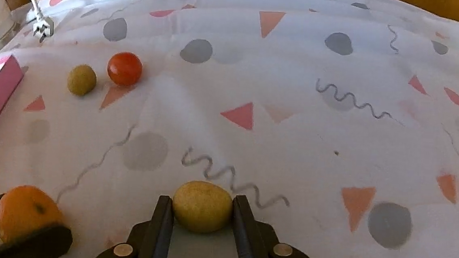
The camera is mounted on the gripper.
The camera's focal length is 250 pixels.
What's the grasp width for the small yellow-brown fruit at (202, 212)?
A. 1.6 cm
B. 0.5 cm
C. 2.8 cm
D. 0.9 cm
C
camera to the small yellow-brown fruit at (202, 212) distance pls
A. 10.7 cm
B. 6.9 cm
A
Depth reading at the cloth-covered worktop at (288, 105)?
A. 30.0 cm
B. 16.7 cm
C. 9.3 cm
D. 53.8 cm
B
